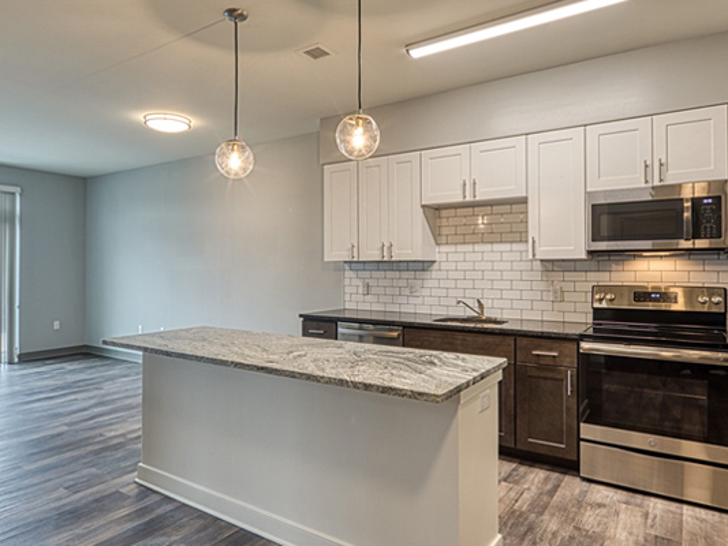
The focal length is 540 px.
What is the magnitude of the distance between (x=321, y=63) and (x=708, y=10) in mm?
2056

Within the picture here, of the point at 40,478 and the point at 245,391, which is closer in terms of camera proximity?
the point at 245,391

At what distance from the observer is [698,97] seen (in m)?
2.97

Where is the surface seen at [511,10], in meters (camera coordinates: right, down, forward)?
(0.72, -1.29, 2.66)

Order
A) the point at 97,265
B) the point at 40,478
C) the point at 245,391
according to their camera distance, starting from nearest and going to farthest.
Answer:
the point at 245,391 → the point at 40,478 → the point at 97,265

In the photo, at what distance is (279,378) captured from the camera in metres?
2.37

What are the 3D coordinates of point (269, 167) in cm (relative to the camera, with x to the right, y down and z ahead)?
(-94, -105, 534)

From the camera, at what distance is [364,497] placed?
83.7 inches

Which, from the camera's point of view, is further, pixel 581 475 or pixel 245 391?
pixel 581 475

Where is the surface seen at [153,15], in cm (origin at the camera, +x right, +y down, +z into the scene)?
(-106, -130, 270)

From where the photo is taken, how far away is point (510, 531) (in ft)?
8.03

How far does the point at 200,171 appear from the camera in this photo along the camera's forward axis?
6020 millimetres

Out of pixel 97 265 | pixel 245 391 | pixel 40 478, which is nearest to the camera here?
pixel 245 391

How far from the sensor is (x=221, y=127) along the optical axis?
4809 millimetres

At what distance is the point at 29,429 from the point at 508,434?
133 inches

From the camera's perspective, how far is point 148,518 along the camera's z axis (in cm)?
254

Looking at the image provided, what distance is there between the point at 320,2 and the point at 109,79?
180 centimetres

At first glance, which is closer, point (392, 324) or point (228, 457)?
point (228, 457)

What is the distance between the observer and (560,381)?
305 cm

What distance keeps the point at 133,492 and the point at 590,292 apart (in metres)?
2.92

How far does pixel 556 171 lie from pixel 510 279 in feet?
2.65

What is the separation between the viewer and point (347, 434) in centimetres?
217

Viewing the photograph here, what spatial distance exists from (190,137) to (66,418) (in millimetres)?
2729
